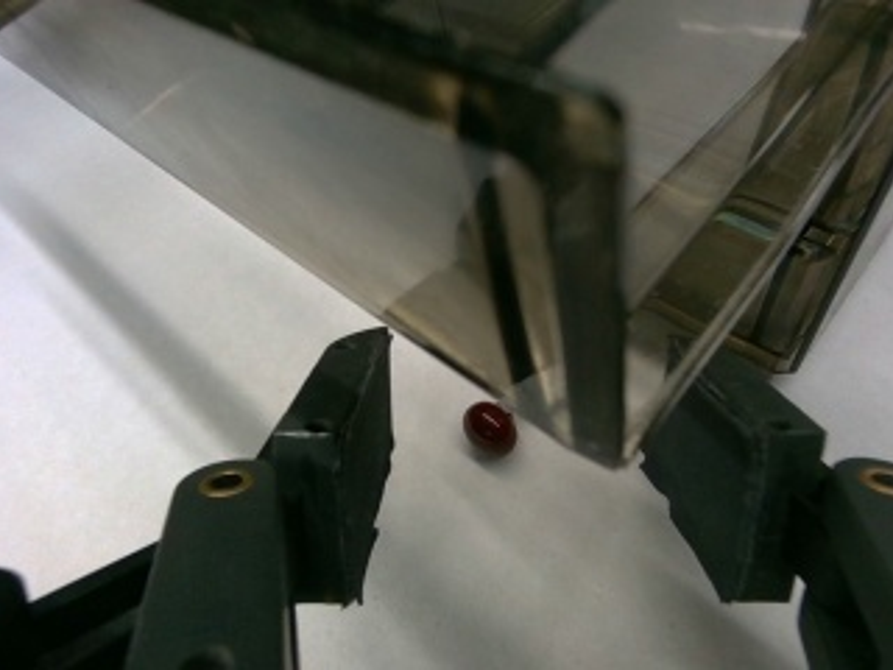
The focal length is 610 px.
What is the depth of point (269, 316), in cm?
15.2
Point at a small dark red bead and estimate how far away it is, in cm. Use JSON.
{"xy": [486, 425], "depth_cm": 11.5}
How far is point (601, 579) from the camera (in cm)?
10.4
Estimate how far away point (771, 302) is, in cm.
10.6
